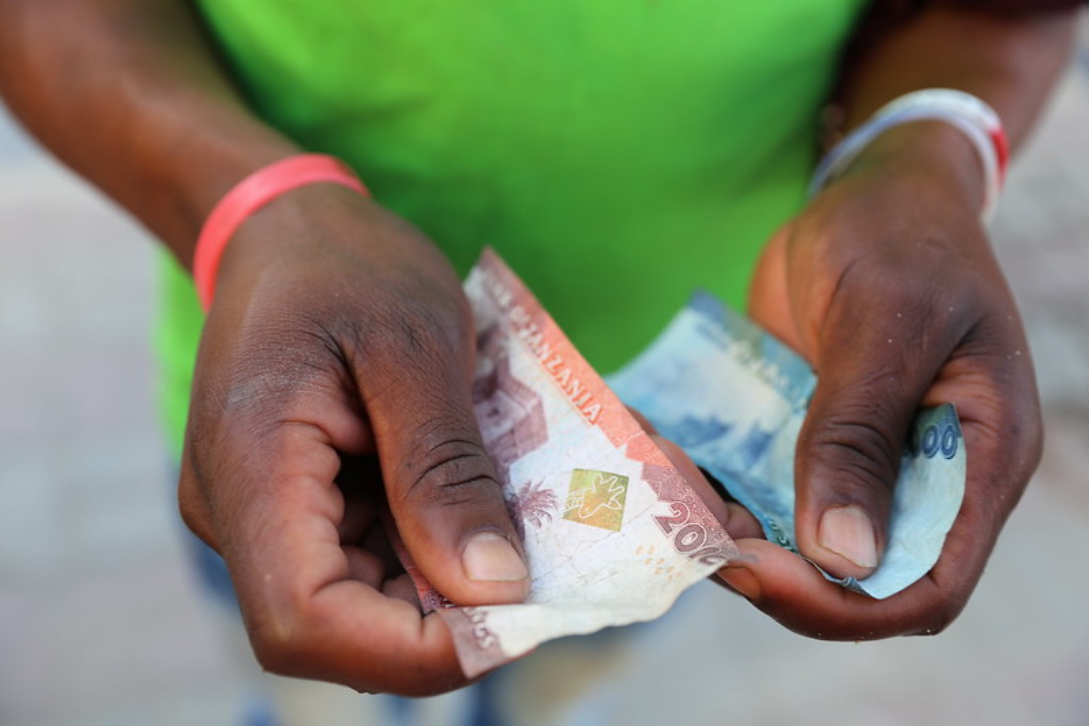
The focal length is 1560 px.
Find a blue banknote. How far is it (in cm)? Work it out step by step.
Location: (763, 425)
Endpoints: (646, 349), (946, 531)
Span in the image = sqrt((946 - 646)^2 + (531 - 349)^2) = 351 px
Real span: about 8.4 cm
Distance from the camera = focal length * real span / span in the image = 1560 * 8.4 / 351 = 37.3 cm
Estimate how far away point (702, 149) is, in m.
0.419
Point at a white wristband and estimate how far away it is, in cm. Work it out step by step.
Location: (928, 111)
Endpoints: (821, 160), (1003, 132)
Span in the image = sqrt((1003 - 821)^2 + (160 - 132)^2) = 184 px
Real span: about 4.7 cm
Distance from the camera = focal length * real span / span in the image = 1560 * 4.7 / 184 = 39.8 cm
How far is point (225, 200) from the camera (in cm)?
35.5
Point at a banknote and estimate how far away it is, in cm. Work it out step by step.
Location: (570, 488)
Endpoints: (488, 251), (607, 623)
Span in the image = sqrt((607 - 488)^2 + (623 - 251)^2) = 391 px
Real span: about 8.1 cm
Distance from the camera = focal length * real span / span in the image = 1560 * 8.1 / 391 = 32.3 cm
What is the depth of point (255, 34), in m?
0.393
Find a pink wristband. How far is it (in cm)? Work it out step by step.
Location: (256, 200)
Endpoints: (192, 262), (326, 155)
Span in the image = sqrt((326 - 192)^2 + (262 - 155)^2) = 171 px
Real span: about 3.9 cm
Distance from the camera = focal length * real span / span in the image = 1560 * 3.9 / 171 = 35.6 cm
